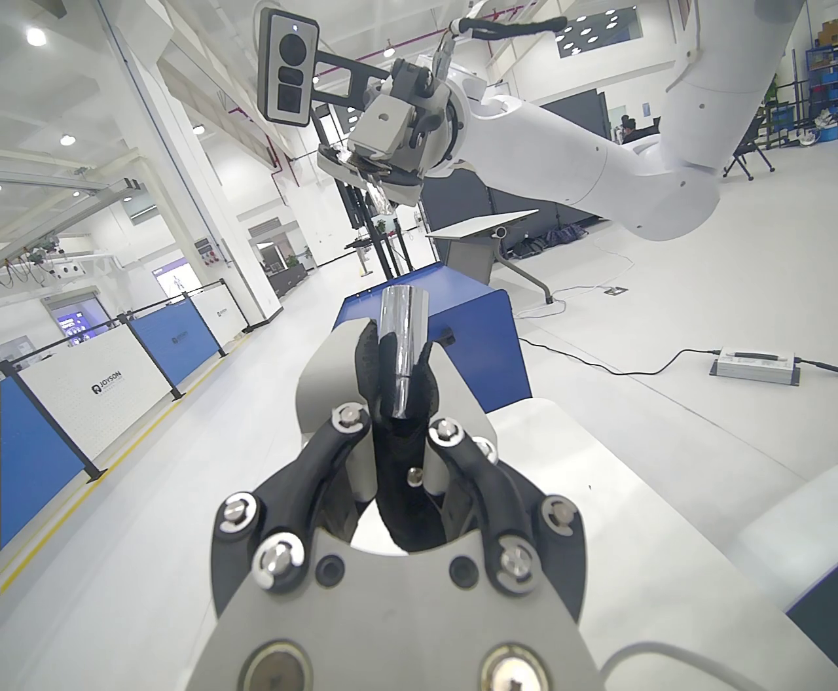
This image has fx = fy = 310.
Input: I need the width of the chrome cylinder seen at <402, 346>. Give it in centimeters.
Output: Approx. 1.6 centimeters
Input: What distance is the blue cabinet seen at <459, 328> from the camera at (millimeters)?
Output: Approx. 641 millimeters
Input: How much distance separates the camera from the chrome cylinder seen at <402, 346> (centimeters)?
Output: Approx. 12.0 centimeters
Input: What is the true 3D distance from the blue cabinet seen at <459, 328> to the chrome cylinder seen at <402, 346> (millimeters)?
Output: Approx. 536 millimeters
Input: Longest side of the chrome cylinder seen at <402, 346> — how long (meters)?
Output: Approx. 0.052 meters
